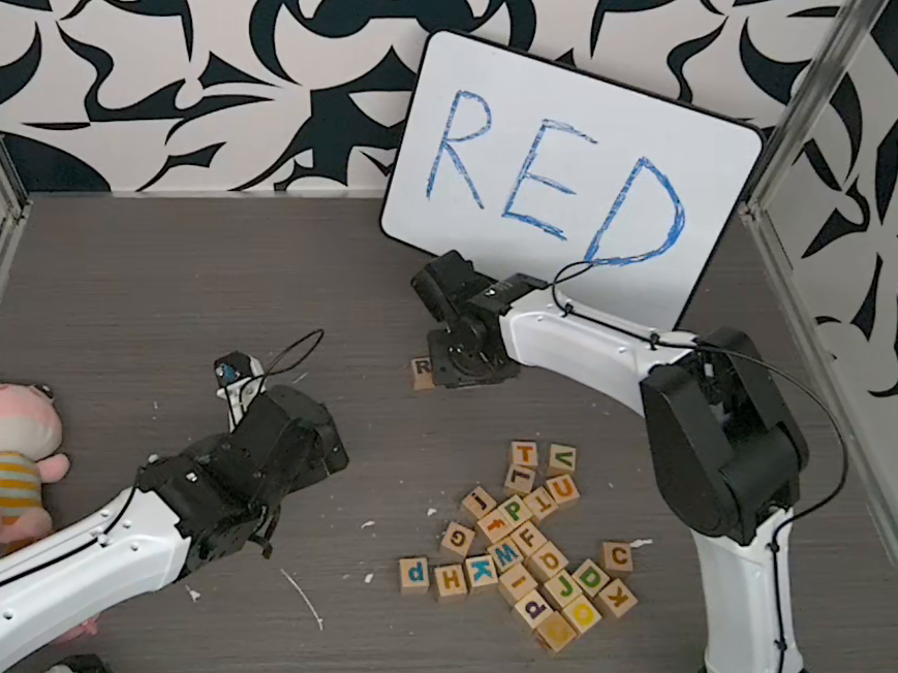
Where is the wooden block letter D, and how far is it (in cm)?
(589, 576), 83.6 cm
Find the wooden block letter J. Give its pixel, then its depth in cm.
(564, 587), 83.1 cm
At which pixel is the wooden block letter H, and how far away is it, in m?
(450, 578), 0.835 m
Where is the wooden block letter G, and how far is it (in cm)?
(456, 541), 85.9 cm
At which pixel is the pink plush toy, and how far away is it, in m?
(11, 433), 0.893 m
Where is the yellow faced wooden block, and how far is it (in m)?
(554, 630), 0.804 m
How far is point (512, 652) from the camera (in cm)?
81.7
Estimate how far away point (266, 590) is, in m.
0.858
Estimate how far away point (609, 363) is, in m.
0.614
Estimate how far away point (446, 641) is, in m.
0.826
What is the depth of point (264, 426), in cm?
63.0
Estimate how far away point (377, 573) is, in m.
0.866
